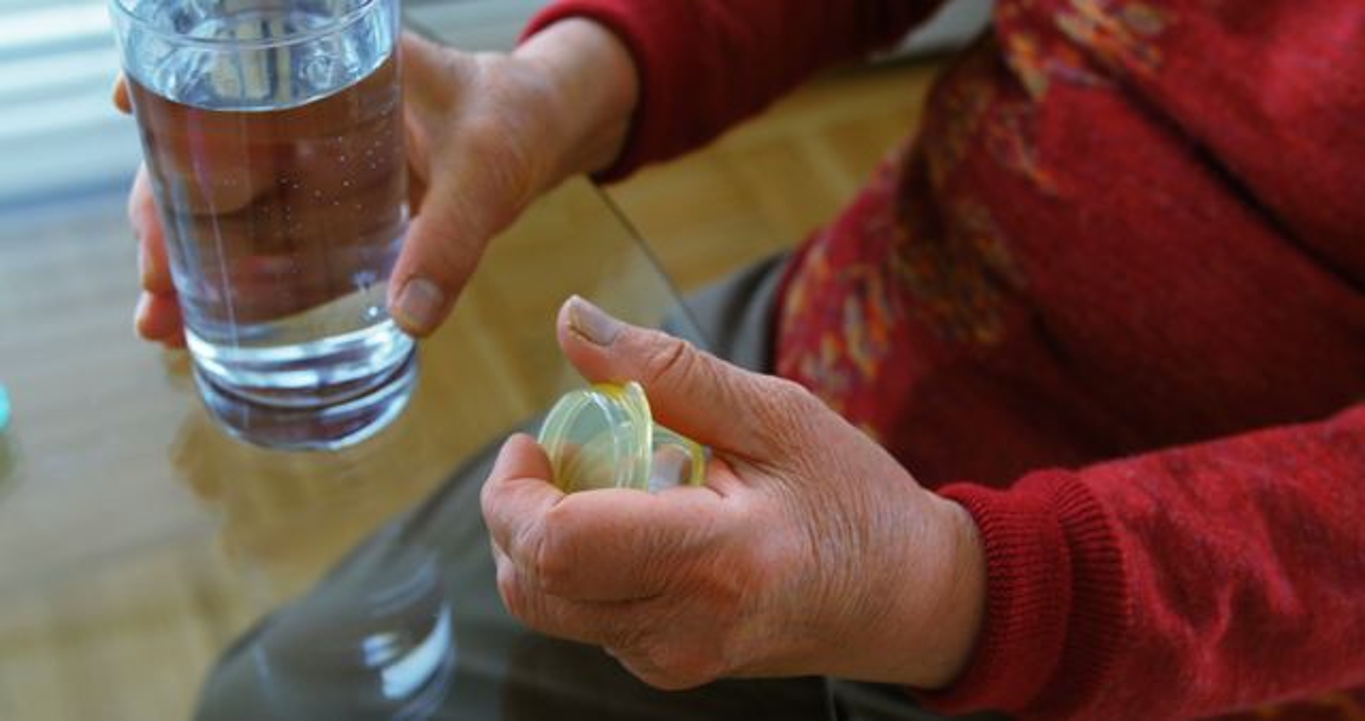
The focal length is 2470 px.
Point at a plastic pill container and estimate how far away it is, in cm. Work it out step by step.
Position in the image: (615, 442)
Endpoints: (542, 425), (704, 466)
Size in pixels = √((704 − 542)² + (466 − 425)²) = 167 px
Physical size ≈ 4.0 cm
Distance from the camera = focal length × physical size ÷ size in pixels = 2470 × 4.0 ÷ 167 = 59.2 cm
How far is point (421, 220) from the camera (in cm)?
69.0
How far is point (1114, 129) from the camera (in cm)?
74.4
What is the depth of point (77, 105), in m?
0.844
